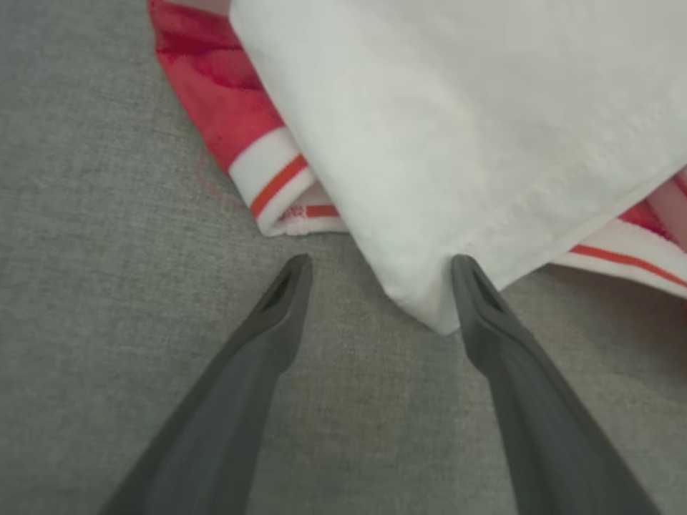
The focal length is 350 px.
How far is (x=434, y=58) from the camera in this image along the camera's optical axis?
0.286 ft

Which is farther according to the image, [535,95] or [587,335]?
[587,335]

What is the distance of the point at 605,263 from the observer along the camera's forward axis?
9.1 centimetres

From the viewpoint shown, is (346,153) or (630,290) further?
(630,290)

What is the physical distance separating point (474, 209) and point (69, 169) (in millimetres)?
114

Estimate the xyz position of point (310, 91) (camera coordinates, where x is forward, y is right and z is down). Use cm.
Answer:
(8.2, -0.8, -3.9)

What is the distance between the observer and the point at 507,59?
0.085m

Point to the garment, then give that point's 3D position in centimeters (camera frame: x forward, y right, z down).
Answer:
[485,129], at (9.1, 3.9, -3.5)

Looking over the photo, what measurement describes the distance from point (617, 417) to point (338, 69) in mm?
141

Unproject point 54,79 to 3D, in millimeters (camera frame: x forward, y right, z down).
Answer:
(104, -85, -53)

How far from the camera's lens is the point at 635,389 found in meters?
0.113

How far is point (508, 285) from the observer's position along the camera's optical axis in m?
0.111

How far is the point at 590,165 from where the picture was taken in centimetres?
8.6

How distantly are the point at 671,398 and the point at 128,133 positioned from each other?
20.1 centimetres

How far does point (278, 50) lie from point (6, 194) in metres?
0.084

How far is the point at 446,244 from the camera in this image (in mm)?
98

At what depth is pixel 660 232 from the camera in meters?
0.105
